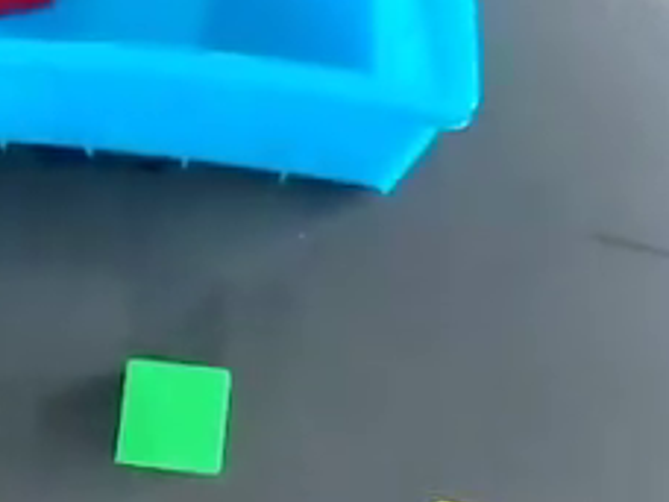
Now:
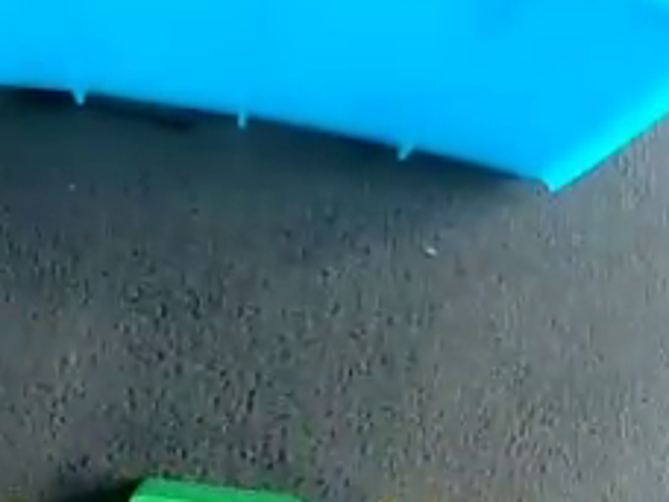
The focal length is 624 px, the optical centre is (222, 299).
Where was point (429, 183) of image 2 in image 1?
[303, 194]
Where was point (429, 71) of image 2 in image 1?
[283, 134]
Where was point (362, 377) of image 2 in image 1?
[260, 311]
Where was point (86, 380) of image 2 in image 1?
[100, 318]
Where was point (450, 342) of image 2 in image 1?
[315, 289]
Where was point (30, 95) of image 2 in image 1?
[57, 149]
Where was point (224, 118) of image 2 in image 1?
[175, 162]
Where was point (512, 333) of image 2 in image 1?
[357, 283]
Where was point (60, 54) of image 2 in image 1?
[77, 130]
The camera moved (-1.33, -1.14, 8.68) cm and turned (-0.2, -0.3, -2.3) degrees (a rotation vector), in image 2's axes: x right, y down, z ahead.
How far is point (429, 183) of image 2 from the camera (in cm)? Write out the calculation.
Same point in image 1: (303, 194)
Lens distortion: too large to triangulate
Estimated depth ≈ 12.5 cm
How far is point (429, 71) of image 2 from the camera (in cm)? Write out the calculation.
Same point in image 1: (283, 134)
Lens distortion: too large to triangulate
Estimated depth ≈ 9.5 cm
